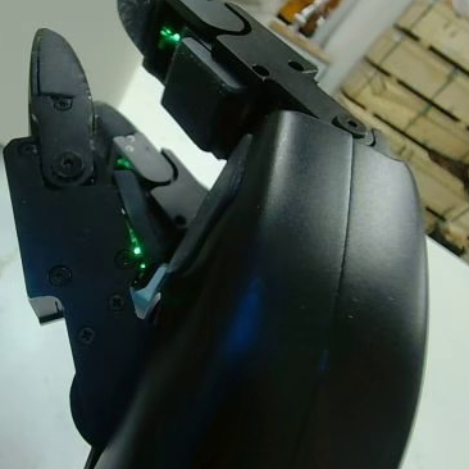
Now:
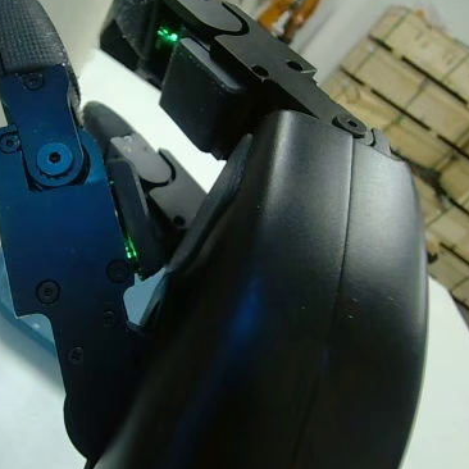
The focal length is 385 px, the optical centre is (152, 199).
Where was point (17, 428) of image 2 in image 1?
hidden
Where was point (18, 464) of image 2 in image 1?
hidden
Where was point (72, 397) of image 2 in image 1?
on the gripper
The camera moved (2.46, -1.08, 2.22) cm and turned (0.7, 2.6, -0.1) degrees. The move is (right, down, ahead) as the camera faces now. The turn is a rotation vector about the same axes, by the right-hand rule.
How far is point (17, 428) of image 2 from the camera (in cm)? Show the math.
Same point in image 1: hidden, so can't triangulate
Depth by eye ~ 16.3 cm
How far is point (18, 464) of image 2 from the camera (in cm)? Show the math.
Same point in image 1: hidden, so can't triangulate
Depth by eye ~ 15.4 cm
